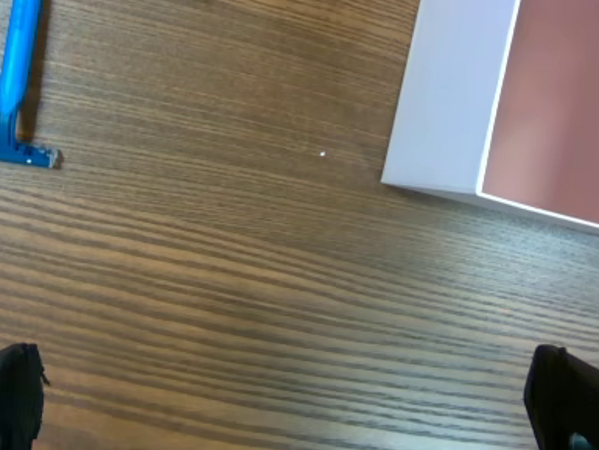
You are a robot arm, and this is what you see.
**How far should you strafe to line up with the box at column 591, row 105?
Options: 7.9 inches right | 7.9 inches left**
7.9 inches right

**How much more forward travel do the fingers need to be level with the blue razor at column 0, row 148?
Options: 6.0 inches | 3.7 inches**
6.0 inches

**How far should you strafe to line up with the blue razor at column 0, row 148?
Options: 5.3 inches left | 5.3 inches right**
5.3 inches left

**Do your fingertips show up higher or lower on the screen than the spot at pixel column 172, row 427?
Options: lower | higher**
higher

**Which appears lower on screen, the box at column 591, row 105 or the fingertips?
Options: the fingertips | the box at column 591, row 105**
the fingertips

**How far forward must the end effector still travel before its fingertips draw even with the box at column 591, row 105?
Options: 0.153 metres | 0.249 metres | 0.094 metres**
0.249 metres

